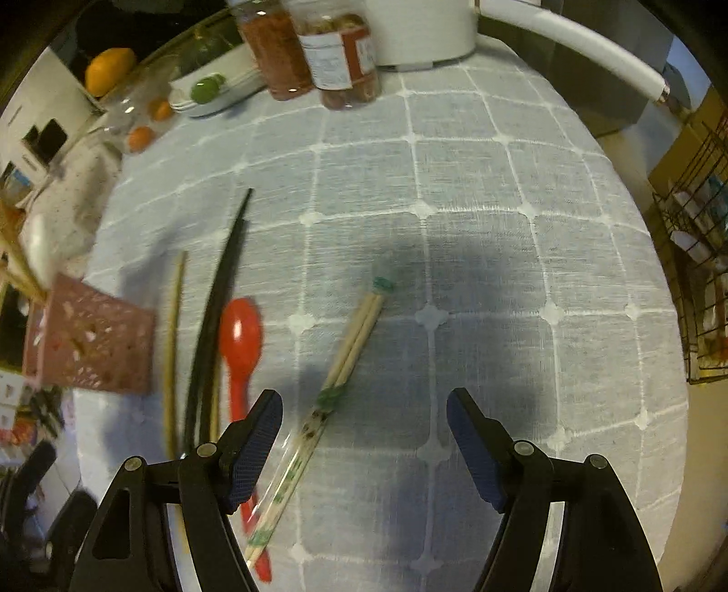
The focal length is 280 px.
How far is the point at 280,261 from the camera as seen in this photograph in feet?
0.555

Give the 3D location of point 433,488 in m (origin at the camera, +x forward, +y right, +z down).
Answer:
(0.123, 0.035, 0.086)

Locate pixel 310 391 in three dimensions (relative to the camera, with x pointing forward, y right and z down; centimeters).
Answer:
(14.6, -3.0, 3.8)

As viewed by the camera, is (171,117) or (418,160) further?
(171,117)

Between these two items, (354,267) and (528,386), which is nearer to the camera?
(528,386)

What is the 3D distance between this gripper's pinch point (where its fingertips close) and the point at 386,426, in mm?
21

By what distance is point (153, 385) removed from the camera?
0.164 m

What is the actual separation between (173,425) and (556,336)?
9.82 inches

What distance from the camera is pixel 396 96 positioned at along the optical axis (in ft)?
0.639

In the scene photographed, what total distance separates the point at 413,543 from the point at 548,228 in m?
0.204

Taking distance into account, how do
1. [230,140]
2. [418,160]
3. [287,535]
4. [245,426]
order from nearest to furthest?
[245,426]
[287,535]
[418,160]
[230,140]

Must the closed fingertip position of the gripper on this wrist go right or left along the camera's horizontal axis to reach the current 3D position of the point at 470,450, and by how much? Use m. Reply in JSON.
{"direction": "right", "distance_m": 0.034}

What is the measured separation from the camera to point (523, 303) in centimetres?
13.9

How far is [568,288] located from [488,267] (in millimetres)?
54

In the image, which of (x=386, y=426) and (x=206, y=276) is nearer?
(x=386, y=426)

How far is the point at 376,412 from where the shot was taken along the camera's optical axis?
138mm

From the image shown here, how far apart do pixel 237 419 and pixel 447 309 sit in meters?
0.133

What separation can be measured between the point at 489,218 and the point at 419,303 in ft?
0.237

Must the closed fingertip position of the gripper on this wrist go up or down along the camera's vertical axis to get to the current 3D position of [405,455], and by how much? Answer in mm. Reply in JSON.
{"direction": "down", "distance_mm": 32}

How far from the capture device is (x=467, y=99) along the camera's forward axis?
18.3cm

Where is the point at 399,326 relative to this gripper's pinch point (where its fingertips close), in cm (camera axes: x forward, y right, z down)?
(1.8, 1.7, -3.3)

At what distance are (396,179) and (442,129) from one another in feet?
0.223

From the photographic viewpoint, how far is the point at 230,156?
0.206 metres

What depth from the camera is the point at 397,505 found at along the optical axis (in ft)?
0.403

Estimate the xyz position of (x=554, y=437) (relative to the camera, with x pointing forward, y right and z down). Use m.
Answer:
(0.117, 0.102, 0.063)

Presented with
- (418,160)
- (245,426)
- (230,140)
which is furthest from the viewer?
(230,140)

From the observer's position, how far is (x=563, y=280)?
0.449ft
